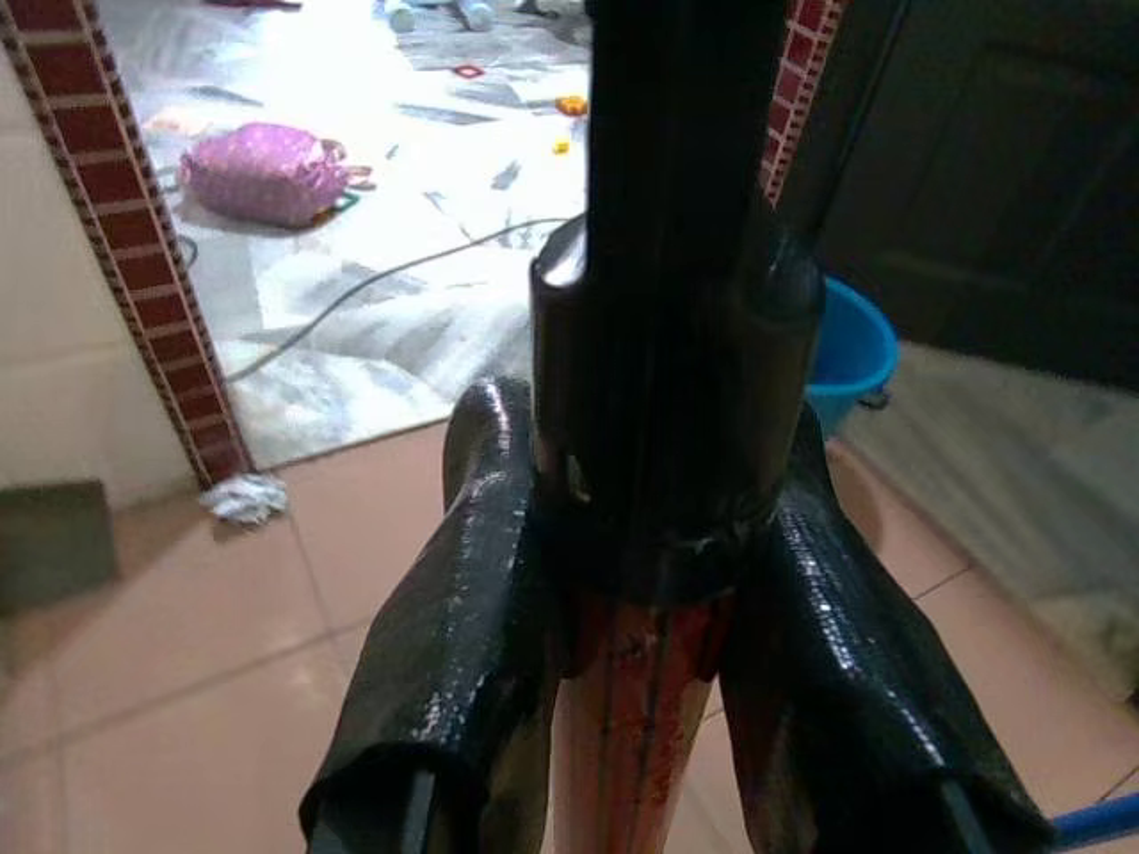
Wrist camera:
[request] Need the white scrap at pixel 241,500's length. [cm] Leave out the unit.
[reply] 11.2
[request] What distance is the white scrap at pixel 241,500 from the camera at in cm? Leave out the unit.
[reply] 96.6
